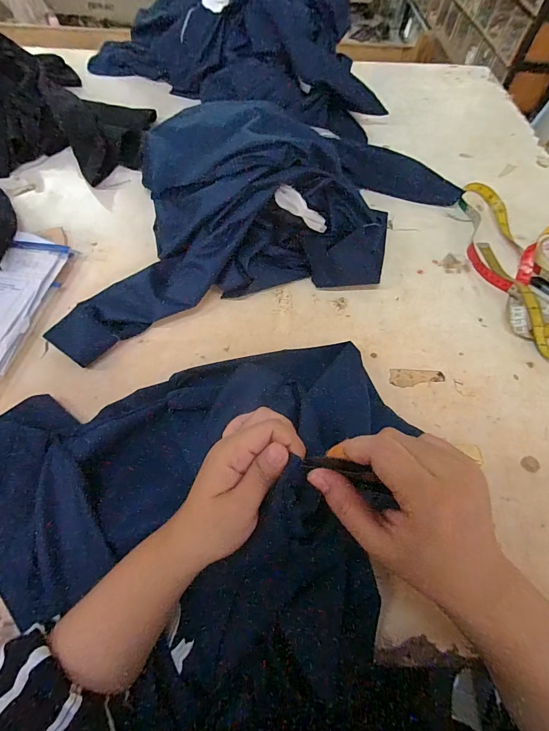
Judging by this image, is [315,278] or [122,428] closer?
[122,428]

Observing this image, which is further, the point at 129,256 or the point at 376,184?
the point at 376,184

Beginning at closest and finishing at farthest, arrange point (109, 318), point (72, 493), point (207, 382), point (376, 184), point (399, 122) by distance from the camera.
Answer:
1. point (72, 493)
2. point (207, 382)
3. point (109, 318)
4. point (376, 184)
5. point (399, 122)

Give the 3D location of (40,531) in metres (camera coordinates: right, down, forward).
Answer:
(-0.202, 0.144, 0.307)

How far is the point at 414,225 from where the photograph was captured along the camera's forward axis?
584 millimetres

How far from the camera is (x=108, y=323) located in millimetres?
432

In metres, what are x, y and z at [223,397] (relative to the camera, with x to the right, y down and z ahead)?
(-0.053, 0.033, 0.369)

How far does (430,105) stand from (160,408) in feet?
2.902

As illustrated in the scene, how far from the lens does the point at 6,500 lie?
1.010ft

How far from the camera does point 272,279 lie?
49.2 centimetres

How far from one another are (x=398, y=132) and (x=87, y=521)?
0.861 m

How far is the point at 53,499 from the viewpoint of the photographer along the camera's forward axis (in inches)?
12.26

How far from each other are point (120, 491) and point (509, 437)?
40.7 centimetres

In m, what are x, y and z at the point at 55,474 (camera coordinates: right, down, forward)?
(-0.195, 0.097, 0.316)

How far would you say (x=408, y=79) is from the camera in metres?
0.843

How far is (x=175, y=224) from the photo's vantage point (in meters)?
0.470

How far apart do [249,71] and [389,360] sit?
60.0 cm

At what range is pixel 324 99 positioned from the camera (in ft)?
2.209

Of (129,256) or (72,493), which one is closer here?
(72,493)

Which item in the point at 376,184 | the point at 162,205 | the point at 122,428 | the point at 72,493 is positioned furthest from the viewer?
the point at 376,184

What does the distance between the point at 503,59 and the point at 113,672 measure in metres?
2.437

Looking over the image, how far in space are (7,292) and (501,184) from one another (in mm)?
819

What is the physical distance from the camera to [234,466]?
222 millimetres
